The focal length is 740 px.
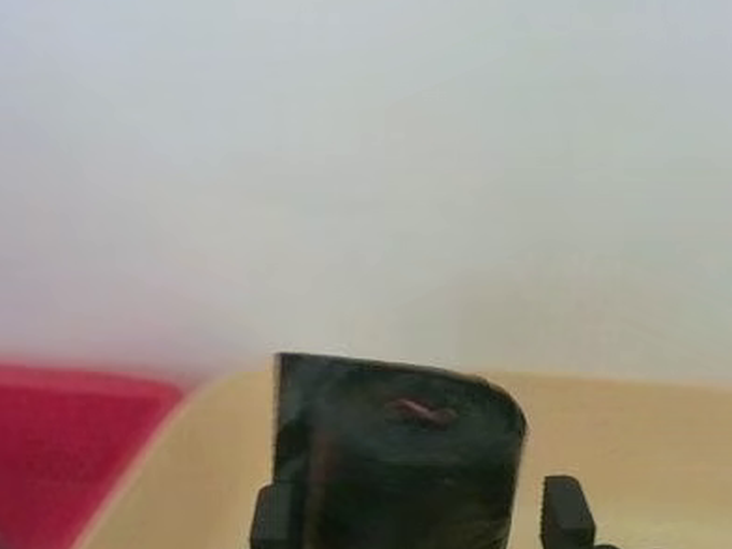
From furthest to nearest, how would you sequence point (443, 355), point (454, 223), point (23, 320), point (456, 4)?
point (23, 320), point (443, 355), point (454, 223), point (456, 4)

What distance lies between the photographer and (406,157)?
286 mm

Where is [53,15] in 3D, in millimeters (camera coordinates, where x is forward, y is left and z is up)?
(308, 126, 104)

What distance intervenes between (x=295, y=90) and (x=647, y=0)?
12.7cm

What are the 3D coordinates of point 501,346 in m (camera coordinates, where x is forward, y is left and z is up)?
(0.331, -0.062, -0.033)

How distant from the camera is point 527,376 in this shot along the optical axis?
0.307 meters

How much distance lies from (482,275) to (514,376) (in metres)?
0.045

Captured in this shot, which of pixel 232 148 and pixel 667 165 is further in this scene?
pixel 232 148

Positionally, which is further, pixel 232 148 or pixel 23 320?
pixel 23 320

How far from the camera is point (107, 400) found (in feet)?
1.225

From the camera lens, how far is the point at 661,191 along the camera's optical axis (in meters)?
0.269

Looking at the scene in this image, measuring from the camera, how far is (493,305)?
31.8 cm

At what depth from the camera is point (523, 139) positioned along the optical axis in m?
0.269

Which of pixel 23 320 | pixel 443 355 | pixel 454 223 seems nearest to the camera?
pixel 454 223

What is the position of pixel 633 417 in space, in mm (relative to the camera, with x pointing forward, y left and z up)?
(295, -111, -59)

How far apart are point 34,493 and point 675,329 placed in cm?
33.3

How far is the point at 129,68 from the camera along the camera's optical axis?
1.013 ft

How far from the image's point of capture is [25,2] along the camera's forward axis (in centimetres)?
31.0

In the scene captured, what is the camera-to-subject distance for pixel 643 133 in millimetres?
257

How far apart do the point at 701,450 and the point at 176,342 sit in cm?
25.9

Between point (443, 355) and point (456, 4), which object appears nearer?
point (456, 4)

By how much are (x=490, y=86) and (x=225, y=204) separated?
0.130 m
